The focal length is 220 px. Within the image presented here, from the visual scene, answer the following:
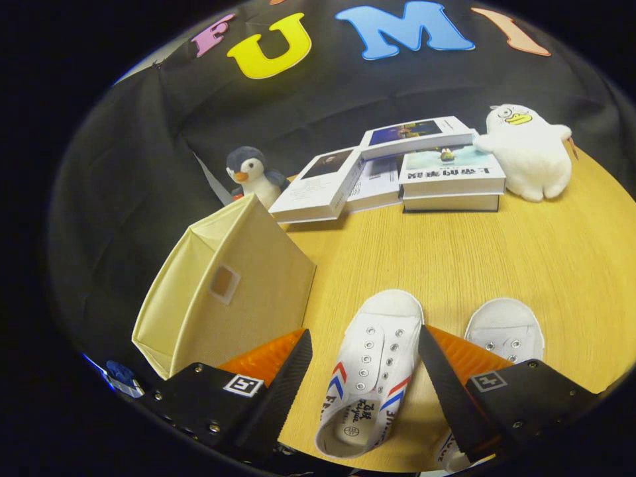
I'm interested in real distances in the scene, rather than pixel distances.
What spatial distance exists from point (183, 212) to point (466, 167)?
1.081 metres

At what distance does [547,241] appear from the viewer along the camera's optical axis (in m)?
0.171

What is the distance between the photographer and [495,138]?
233mm

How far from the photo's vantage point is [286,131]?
744mm

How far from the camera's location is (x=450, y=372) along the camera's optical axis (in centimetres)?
6.9

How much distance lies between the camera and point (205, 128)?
789 millimetres

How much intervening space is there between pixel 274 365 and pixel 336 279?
24.9 centimetres

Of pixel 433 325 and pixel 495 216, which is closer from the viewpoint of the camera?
pixel 433 325

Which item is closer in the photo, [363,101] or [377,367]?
[377,367]

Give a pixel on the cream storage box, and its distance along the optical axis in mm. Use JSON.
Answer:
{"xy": [225, 291], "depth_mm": 202}

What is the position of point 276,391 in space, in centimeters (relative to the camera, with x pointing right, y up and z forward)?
(-2.4, -7.7, 7.3)

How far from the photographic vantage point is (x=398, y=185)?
0.379 meters

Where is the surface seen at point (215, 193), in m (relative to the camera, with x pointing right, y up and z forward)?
(-0.582, 0.286, 1.098)

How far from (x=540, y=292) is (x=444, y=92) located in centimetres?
66.0

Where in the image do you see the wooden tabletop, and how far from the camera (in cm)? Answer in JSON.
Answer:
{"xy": [464, 264], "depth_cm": 23.5}

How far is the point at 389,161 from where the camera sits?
1.547ft

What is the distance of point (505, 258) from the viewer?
0.665 feet

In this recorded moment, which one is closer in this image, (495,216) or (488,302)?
(488,302)

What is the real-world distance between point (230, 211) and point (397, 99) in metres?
0.617
